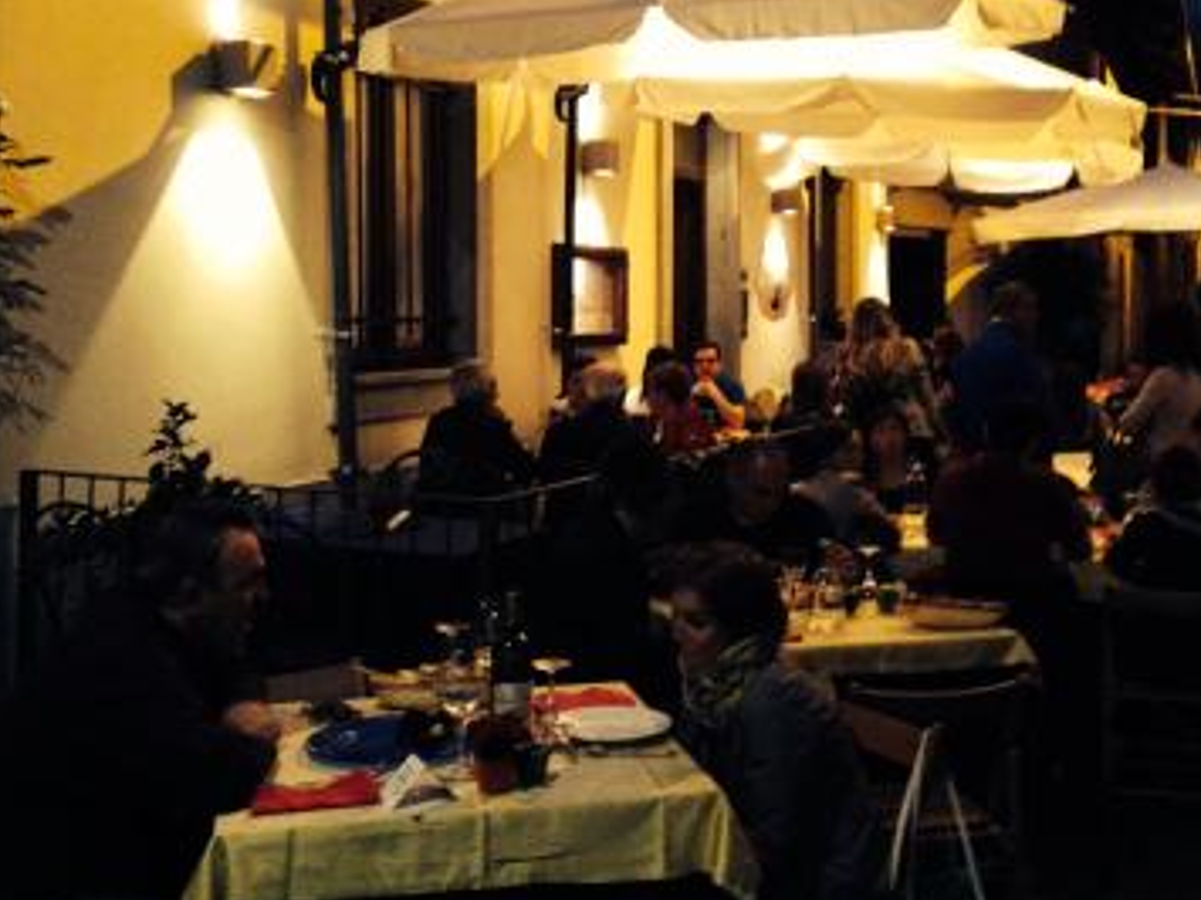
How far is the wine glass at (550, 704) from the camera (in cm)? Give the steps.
Edges: (558, 656), (546, 740)
True span ≈ 22.3 cm
Span in pixels = sqrt((558 - 546)^2 + (740 - 656)^2) = 85 px
Focal length ≈ 1800 px
Depth = focal length * true span / span in pixels = 1800 * 22.3 / 85 = 472.2 cm
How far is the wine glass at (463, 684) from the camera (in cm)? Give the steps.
Edges: (463, 623), (461, 761)
True span ≈ 36.6 cm
Span in pixels = sqrt((463 - 461)^2 + (761 - 623)^2) = 138 px
Depth = focal length * true span / span in pixels = 1800 * 36.6 / 138 = 477.4 cm
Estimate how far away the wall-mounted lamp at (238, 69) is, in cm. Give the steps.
Edges: (208, 54), (275, 54)
True span ≈ 28.7 cm
Span in pixels = 275 - 208 = 67 px
Depth = focal length * true span / span in pixels = 1800 * 28.7 / 67 = 771.0 cm
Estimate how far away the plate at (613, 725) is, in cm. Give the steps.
Edges: (556, 729), (671, 721)
True span ≈ 29.0 cm
Span in pixels = sqrt((671 - 556)^2 + (729 - 721)^2) = 115 px
Depth = focal length * true span / span in pixels = 1800 * 29.0 / 115 = 453.9 cm
